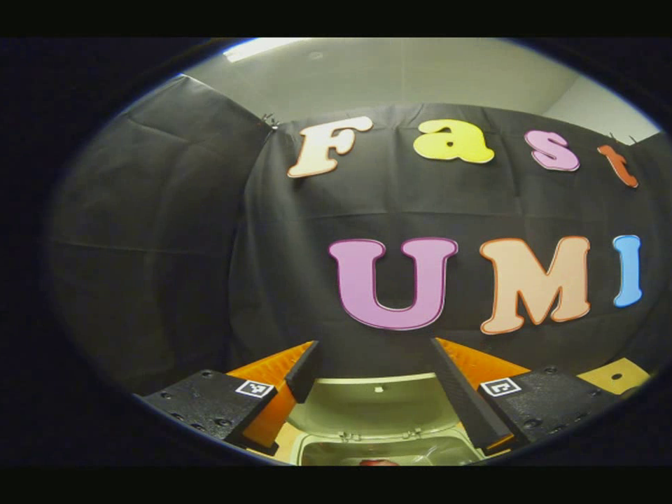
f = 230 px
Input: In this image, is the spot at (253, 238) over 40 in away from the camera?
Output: No.
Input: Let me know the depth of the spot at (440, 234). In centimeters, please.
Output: 48.0 cm.
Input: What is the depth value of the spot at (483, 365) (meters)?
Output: 0.081 m.
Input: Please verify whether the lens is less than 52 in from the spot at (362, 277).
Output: Yes.
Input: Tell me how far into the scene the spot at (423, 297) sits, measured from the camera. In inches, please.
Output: 19.1 in.
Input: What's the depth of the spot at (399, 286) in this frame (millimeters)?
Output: 519 mm.
